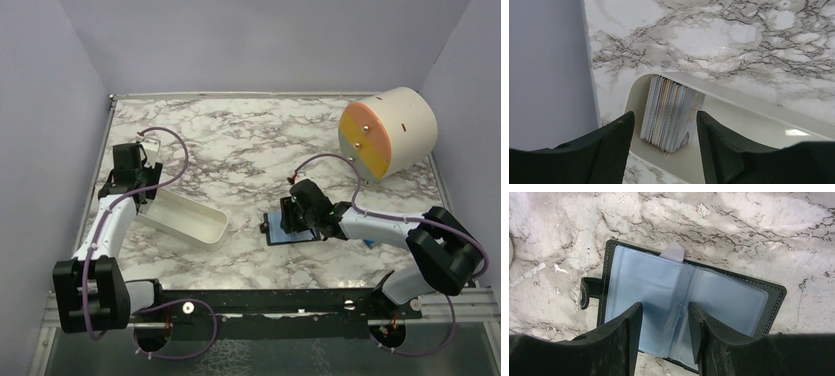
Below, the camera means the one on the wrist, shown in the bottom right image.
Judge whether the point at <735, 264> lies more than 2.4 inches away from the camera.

yes

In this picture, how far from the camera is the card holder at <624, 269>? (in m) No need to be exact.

0.15 metres

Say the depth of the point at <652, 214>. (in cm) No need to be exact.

14 centimetres

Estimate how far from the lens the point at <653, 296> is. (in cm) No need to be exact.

15 centimetres

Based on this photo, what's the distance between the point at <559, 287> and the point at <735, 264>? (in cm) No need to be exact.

18 centimetres

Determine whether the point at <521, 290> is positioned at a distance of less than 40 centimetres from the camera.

yes

